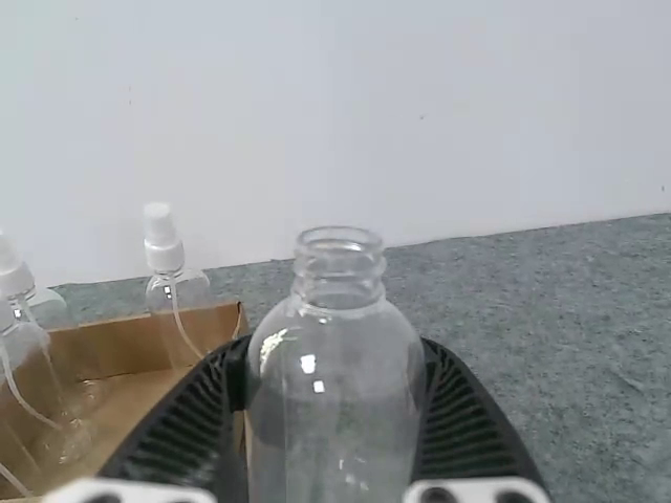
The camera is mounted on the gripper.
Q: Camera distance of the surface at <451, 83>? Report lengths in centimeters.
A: 42.0 cm
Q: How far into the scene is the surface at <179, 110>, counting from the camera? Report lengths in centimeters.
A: 43.6 cm
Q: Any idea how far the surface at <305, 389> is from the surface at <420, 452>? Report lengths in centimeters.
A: 2.8 cm
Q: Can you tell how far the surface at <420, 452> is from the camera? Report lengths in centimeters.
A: 8.9 cm
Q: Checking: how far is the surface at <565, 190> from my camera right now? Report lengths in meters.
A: 0.465 m
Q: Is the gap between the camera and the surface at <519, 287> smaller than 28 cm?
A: Nope
